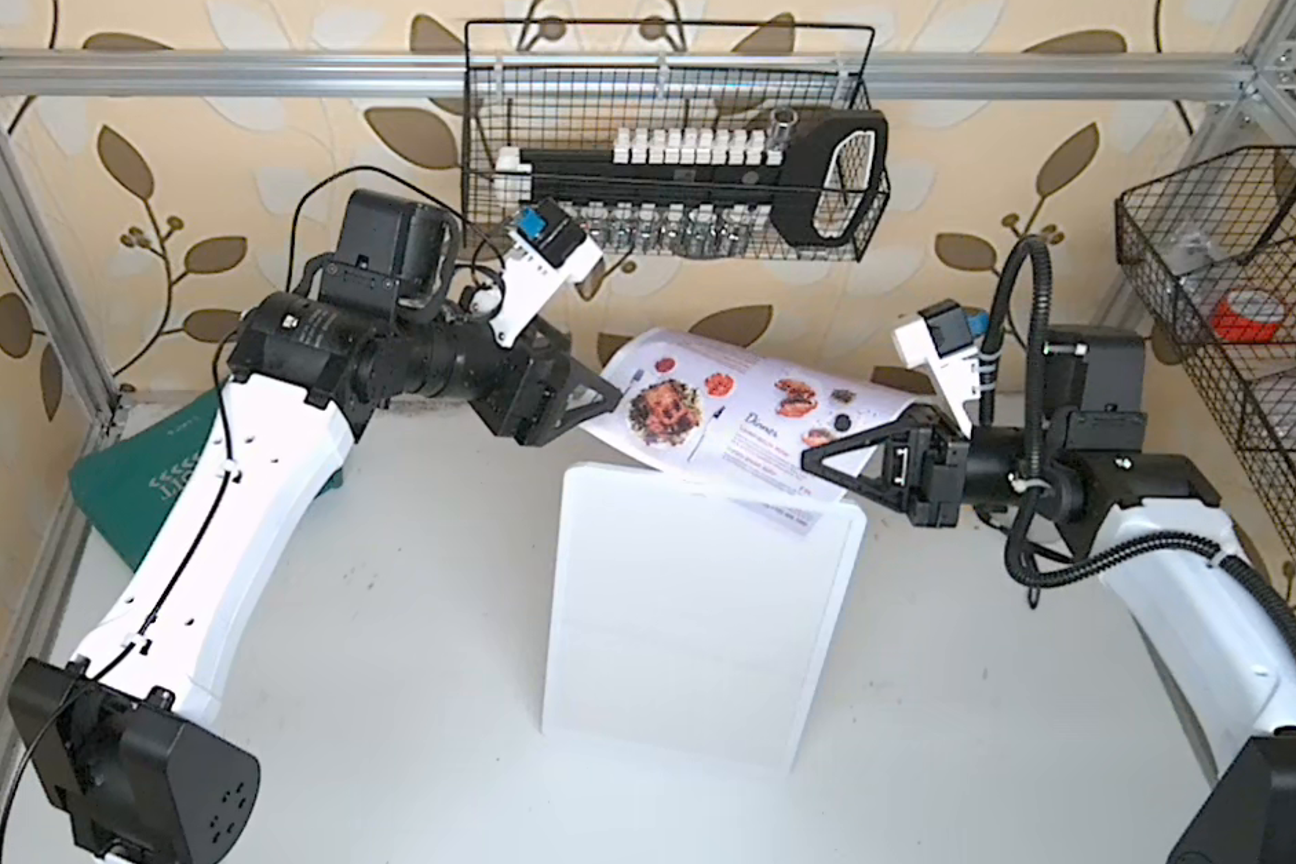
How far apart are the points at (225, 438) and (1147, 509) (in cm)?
52.7
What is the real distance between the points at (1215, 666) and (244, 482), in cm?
50.2
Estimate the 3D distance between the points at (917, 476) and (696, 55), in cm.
46.9
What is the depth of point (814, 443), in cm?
73.6
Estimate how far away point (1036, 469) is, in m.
0.640
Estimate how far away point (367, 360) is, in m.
0.556
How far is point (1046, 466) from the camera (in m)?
0.649
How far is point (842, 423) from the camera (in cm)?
73.3
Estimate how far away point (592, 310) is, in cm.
116.4
